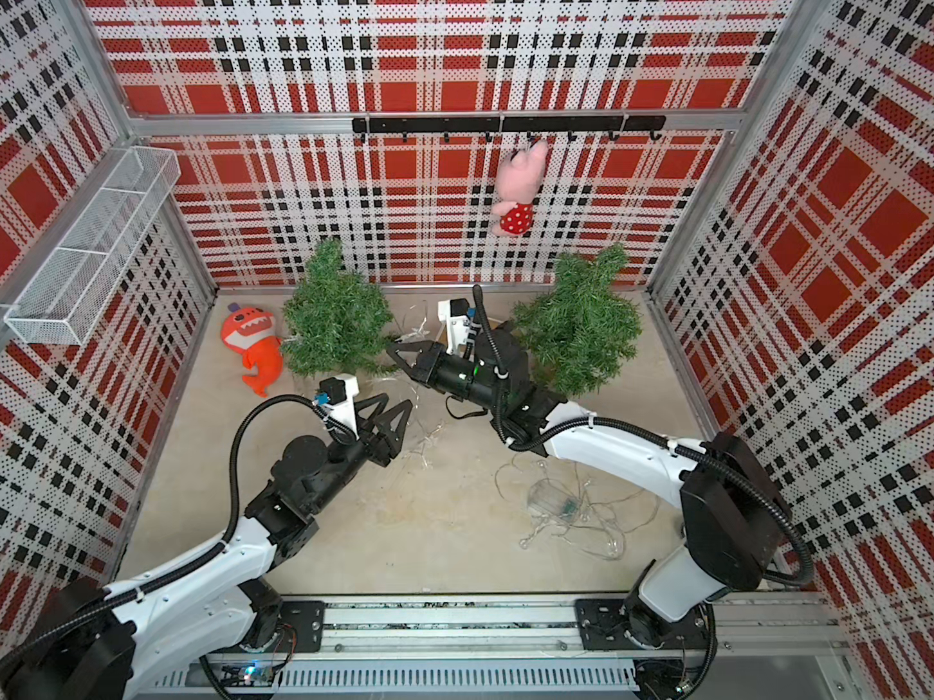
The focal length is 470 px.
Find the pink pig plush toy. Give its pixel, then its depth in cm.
(521, 175), 91.8 cm
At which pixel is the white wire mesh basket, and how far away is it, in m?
(65, 304), 0.695 m
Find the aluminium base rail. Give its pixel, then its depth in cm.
(457, 646), 73.9 cm
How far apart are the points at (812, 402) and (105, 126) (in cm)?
134.3
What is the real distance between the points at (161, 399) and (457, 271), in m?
0.786
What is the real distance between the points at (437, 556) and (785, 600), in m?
0.580
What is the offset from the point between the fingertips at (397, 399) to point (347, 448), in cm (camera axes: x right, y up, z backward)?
-6.8, -5.8, 8.3
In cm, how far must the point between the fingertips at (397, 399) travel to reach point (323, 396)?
14.5
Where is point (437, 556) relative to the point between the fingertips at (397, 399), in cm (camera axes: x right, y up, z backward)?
6.8, -28.6, -7.2
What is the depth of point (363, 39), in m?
0.818
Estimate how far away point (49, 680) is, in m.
0.423
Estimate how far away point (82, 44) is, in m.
0.786
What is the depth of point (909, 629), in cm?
64.2
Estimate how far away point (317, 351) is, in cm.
80.0
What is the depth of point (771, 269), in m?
0.882
